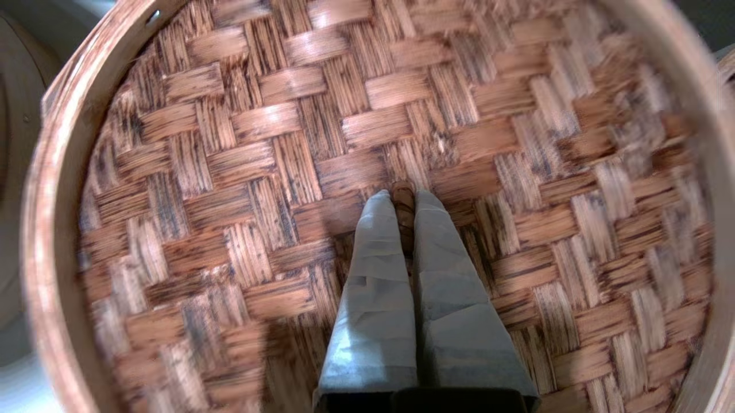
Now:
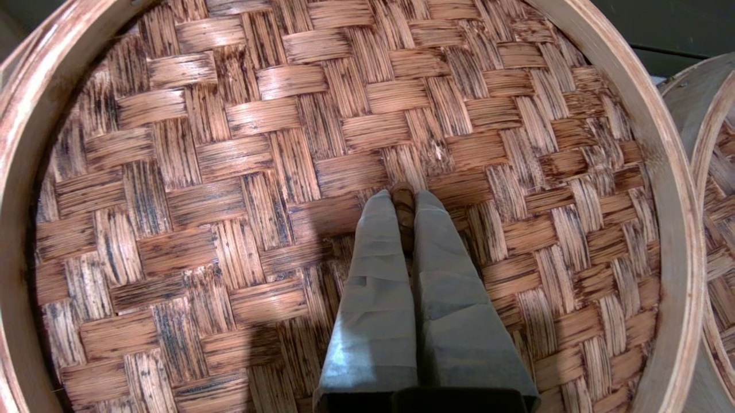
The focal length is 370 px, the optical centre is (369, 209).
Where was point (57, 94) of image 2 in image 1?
[90, 117]
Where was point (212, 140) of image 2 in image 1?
[221, 148]
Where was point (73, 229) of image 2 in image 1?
[112, 236]
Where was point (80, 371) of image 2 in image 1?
[127, 358]
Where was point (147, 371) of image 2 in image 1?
[179, 360]
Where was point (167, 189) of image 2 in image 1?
[185, 197]
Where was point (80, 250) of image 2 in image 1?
[119, 254]
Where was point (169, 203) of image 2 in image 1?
[186, 209]
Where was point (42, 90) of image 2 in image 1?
[76, 115]
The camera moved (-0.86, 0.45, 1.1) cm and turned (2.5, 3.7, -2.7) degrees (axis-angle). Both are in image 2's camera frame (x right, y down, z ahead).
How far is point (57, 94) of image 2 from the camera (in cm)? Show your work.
Same point in image 1: (90, 117)
Lens distortion: small
Without the rotation = (90, 117) rotated by (-2.5, -3.7, 2.7) degrees = (59, 116)
Shift in y = 116 - 94 = 22 px
Pixels from centre = 116 - 209 = -93 px
Depth = (focal length * move down - pixels from centre * move ahead) / shift = (370 * 0.45 - (-93) * 1.1) / 22 = (166.5 - (-102.3)) / 22 = 268.8 / 22 = 12.2 cm
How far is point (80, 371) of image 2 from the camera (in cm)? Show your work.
Same point in image 1: (127, 358)
Lens distortion: small
Without the rotation = (127, 358) rotated by (-2.5, -3.7, 2.7) degrees = (79, 372)
Shift in x = 79 - 80 = -1 px, too small to triangulate
Estimated depth: about 12.2 cm
